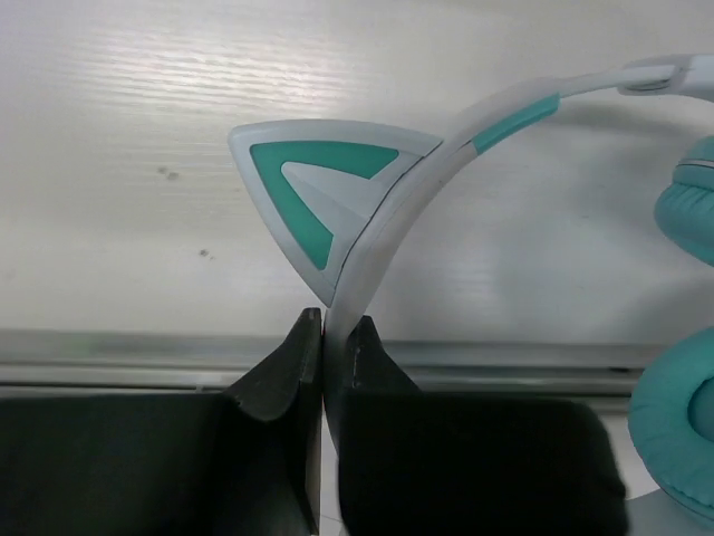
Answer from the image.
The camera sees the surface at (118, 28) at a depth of 18.1cm.
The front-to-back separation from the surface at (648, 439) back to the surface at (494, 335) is 7.3cm.
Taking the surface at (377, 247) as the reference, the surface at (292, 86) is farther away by 7.7cm.
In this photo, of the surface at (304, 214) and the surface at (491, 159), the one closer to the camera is the surface at (304, 214).
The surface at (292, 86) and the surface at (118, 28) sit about 7.5cm from each other.
